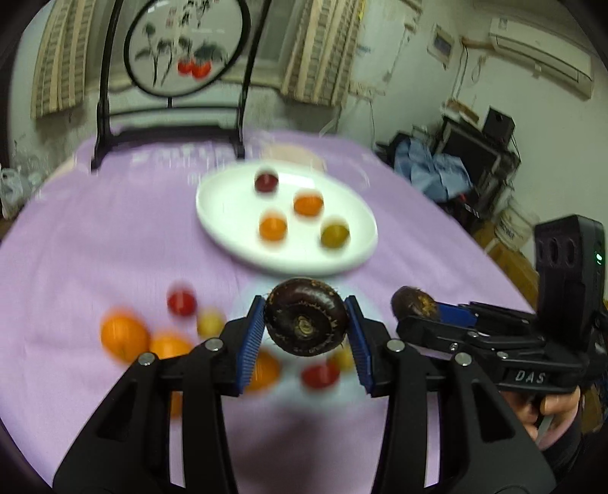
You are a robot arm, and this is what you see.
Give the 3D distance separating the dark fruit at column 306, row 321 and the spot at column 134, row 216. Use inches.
11.2 in
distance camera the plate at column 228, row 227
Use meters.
0.281 m
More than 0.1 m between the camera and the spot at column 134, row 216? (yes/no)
yes
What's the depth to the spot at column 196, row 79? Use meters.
0.352 m
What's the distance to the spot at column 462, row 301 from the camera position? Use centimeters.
27.8 cm
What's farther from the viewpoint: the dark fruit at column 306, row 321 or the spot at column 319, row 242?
the spot at column 319, row 242
